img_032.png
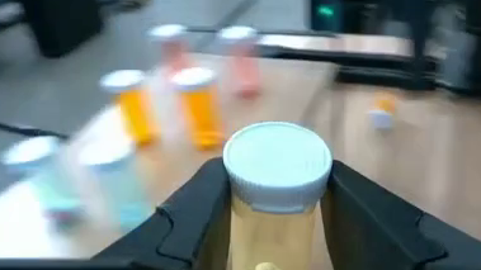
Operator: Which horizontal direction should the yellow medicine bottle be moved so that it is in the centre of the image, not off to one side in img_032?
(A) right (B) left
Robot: A
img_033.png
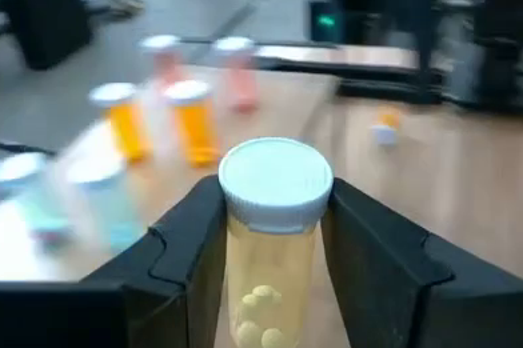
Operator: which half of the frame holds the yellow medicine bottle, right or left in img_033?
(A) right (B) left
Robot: B
